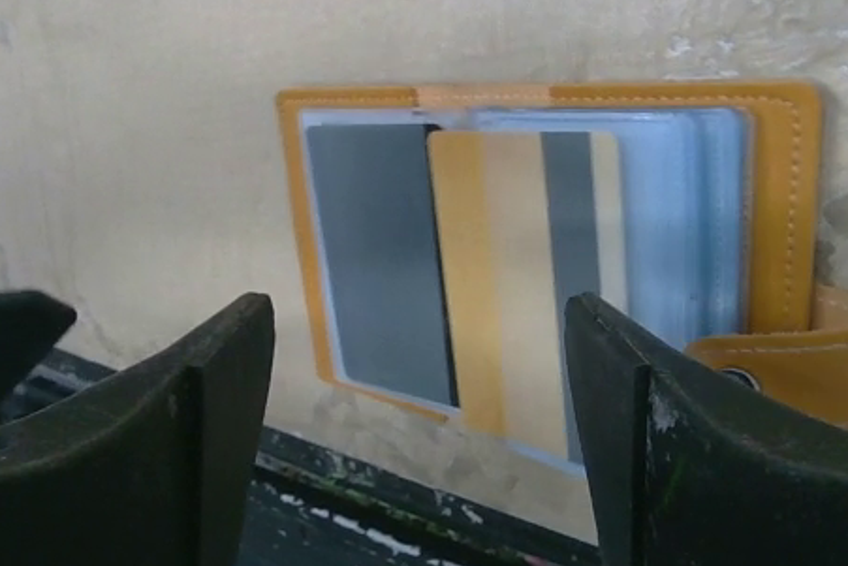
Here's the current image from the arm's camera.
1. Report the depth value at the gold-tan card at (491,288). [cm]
Around 19.3 centimeters.
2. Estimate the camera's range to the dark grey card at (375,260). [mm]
About 225 millimeters from the camera.
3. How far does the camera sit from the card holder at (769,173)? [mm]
Depth: 147 millimeters.
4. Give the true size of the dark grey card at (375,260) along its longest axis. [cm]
Estimated 8.6 centimeters.
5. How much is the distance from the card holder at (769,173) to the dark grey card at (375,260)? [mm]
roughly 116 millimeters
